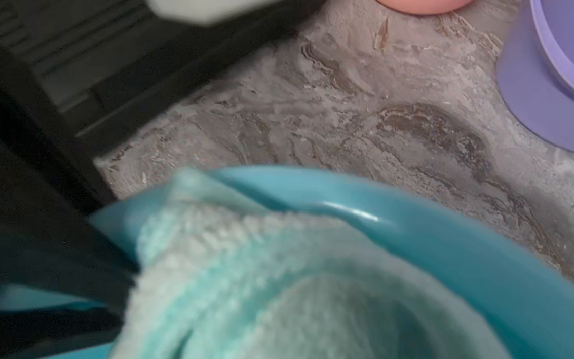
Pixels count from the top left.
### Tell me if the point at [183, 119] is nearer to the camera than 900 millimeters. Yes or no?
Yes.

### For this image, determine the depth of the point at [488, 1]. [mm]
405 millimeters, roughly.

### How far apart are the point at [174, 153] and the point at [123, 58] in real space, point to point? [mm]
roughly 88 millimeters

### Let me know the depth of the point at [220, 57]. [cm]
Depth: 37.3 centimeters.

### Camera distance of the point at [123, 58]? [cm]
It's roughly 32.2 centimeters from the lens.

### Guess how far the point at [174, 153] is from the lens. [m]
I'd estimate 0.353 meters.

